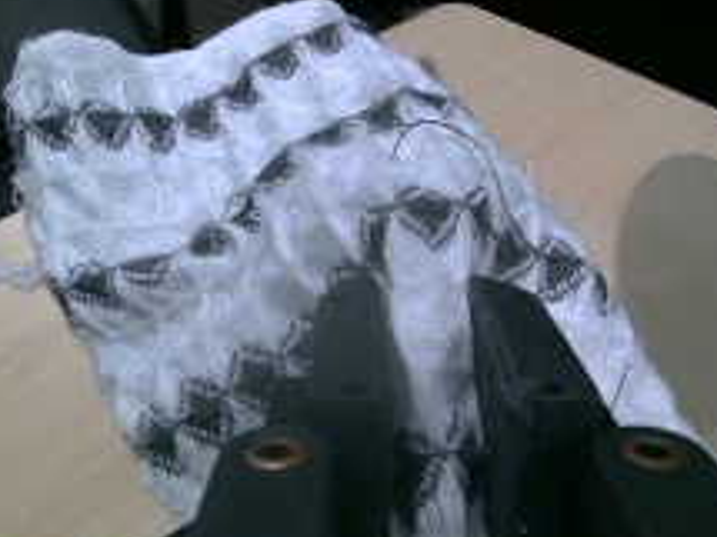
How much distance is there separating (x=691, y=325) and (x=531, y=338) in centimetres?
17.7

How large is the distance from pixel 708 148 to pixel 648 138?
38mm

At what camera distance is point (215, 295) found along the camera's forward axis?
0.119m

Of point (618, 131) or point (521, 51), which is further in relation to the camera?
point (521, 51)

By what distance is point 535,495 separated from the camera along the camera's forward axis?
0.251ft

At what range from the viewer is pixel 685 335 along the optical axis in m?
0.243

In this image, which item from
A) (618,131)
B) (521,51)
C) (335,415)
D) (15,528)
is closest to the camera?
(335,415)

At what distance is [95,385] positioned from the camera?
1.107ft

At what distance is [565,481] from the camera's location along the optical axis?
76mm

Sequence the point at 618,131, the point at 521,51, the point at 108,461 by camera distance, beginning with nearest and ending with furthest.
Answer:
the point at 108,461 → the point at 618,131 → the point at 521,51

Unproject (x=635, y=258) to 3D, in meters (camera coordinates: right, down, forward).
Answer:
(0.100, -0.003, 0.263)

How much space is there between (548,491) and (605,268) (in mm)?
341

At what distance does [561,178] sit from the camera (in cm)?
44.9

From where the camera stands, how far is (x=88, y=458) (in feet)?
1.018

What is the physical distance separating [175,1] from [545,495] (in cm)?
103.2

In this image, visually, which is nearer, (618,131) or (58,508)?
(58,508)

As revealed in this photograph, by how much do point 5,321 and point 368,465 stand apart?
0.341 metres

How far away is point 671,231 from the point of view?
0.242 metres

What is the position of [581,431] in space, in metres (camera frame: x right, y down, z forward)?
(0.023, 0.017, 0.074)

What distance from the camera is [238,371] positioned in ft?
0.363

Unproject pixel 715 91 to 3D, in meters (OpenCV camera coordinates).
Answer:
(0.437, -0.216, 0.893)

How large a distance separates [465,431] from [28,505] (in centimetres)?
26.2

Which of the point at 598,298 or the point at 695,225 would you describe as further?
the point at 695,225
